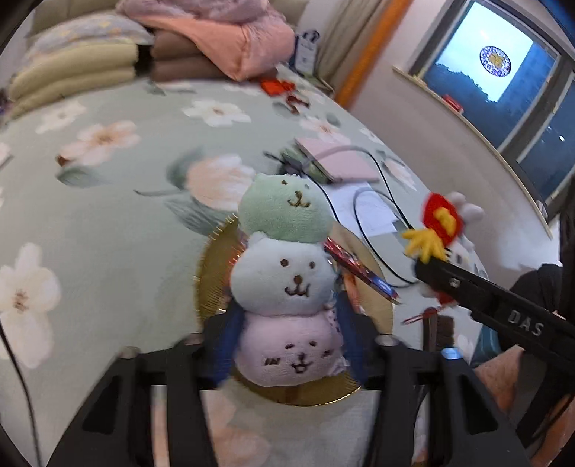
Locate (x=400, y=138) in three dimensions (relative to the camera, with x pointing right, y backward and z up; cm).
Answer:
(82.9, -143.2, 70.2)

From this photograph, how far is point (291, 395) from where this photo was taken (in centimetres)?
19.3

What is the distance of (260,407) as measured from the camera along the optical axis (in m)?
0.211

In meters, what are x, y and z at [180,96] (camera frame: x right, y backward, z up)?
(-0.343, -0.578, 0.441)

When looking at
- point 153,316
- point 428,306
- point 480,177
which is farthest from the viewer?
point 480,177

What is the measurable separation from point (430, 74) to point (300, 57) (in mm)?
1064

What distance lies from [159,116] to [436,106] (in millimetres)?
1601

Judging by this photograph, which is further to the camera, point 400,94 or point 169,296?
point 400,94

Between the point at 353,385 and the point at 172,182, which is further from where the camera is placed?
the point at 172,182

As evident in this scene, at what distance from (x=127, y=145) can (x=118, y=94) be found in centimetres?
36.6

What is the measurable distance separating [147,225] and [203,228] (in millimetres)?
90

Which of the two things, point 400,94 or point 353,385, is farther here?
point 400,94

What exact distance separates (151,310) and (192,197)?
19.9 cm

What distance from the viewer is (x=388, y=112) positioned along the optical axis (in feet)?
4.678

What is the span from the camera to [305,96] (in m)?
0.942

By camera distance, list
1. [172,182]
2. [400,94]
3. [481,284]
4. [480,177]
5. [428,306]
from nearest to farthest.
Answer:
[481,284] → [172,182] → [428,306] → [480,177] → [400,94]

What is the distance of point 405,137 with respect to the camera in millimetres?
1400

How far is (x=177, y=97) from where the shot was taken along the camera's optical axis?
56.8cm

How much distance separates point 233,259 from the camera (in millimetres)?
253

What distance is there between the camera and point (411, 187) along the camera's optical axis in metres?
0.747

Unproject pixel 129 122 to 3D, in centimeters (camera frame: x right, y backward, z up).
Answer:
(-39.7, -42.5, 28.1)

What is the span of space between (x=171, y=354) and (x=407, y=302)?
1.448ft

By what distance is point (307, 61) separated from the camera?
157.7 centimetres
